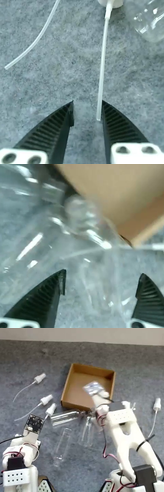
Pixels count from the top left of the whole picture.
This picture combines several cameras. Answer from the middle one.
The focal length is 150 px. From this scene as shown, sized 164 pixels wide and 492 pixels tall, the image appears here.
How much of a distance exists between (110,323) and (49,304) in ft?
0.40

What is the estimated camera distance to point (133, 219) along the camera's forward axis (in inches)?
5.92

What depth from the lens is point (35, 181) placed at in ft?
0.47

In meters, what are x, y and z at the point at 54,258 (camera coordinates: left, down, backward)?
(0.029, 0.014, -0.162)

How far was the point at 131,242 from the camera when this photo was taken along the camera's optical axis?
121 millimetres

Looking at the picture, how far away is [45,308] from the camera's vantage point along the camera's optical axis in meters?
0.09

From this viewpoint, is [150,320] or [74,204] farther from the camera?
[74,204]

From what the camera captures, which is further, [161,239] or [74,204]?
[161,239]

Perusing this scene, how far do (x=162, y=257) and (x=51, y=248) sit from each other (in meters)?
0.12

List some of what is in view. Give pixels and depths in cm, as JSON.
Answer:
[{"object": "bottle", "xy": [85, 232], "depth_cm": 15.7}]

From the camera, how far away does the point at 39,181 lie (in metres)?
0.14

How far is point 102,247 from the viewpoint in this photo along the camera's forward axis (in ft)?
0.53

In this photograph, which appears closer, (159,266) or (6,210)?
(6,210)

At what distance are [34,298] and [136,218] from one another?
11.5cm

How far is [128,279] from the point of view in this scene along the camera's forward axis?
171mm

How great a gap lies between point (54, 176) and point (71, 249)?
7.2 centimetres

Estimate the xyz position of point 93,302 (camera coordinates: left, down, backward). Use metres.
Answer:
(-0.013, 0.065, -0.177)

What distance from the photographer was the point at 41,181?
14.3 cm
